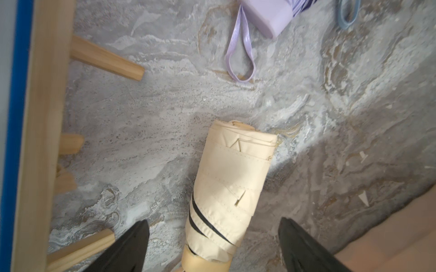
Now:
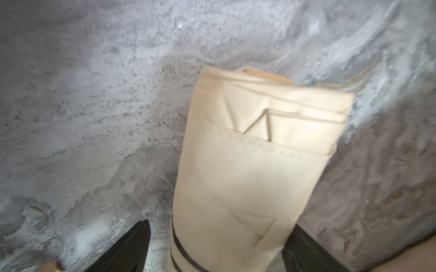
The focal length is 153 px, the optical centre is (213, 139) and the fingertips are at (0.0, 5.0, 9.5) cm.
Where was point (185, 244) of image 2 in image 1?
[199, 207]
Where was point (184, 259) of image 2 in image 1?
[198, 216]
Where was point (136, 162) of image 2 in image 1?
[173, 166]
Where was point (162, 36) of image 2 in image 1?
[195, 103]
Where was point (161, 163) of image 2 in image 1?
[187, 167]
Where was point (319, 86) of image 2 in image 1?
[273, 130]
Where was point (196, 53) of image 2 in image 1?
[211, 112]
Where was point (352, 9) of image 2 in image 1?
[286, 96]
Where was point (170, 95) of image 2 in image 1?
[196, 130]
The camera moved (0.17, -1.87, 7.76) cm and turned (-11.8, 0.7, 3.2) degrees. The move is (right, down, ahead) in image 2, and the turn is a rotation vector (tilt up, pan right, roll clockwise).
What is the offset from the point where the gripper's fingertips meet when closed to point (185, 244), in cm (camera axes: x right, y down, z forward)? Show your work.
In image 1: (199, 207)
Lens distortion: small
Without the rotation = (199, 207) rotated by (11.8, -0.7, -3.2) degrees = (201, 173)
Disparity in y = 173 - 244 = -71 px
Pixels from centre = 173 - 139 = 34 px
Depth = (focal length · move down - pixels from centre · move ahead) / disparity = (153 · (-1.87) - 34 · 7.76) / (-71) = (-286.11 - 263.84) / (-71) = -549.95 / (-71) = 7.7 cm
Right of the camera ≈ -1.4 cm
Down from the camera ≈ 5.0 cm
Offset = (right, down, depth) - fingertips = (-1.4, 5.0, 7.7) - (0.0, 5.0, 9.5) = (-1.4, 0.0, -1.8) cm
If I closed now, would that point be between the fingertips? yes
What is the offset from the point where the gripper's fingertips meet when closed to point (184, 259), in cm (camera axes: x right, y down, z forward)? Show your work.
In image 1: (198, 216)
Lens distortion: small
Without the rotation = (198, 216) rotated by (11.8, -0.7, -3.2) degrees = (200, 181)
Disparity in y = 181 - 259 = -78 px
Pixels from centre = 181 - 139 = 42 px
Depth = (focal length · move down - pixels from centre · move ahead) / disparity = (153 · (-1.87) - 42 · 7.76) / (-78) = (-286.11 - 325.92) / (-78) = -612.03 / (-78) = 7.8 cm
Right of the camera ≈ -1.5 cm
Down from the camera ≈ 5.8 cm
Offset = (right, down, depth) - fingertips = (-1.5, 5.8, 7.8) - (0.0, 5.0, 9.5) = (-1.5, 0.8, -1.7) cm
If I closed now, would that point be between the fingertips? yes
